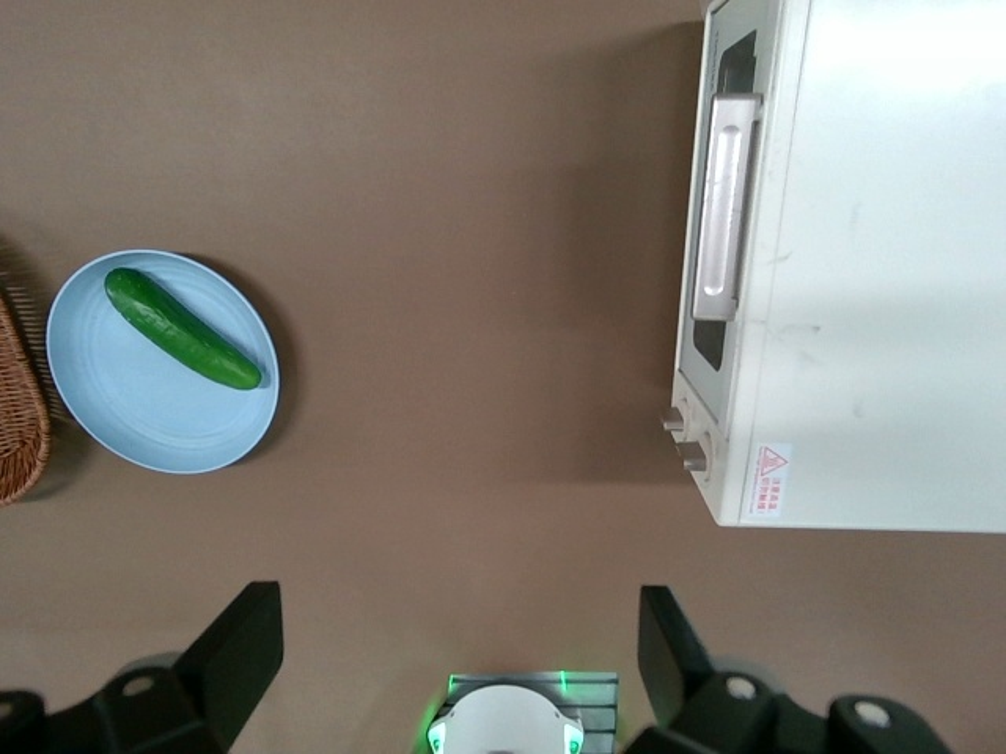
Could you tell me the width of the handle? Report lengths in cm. Approximately 2.4 centimetres.
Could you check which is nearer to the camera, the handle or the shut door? the handle
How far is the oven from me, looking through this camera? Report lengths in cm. Roughly 35.4 centimetres.
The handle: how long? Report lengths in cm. Best guess, 13.4 centimetres.
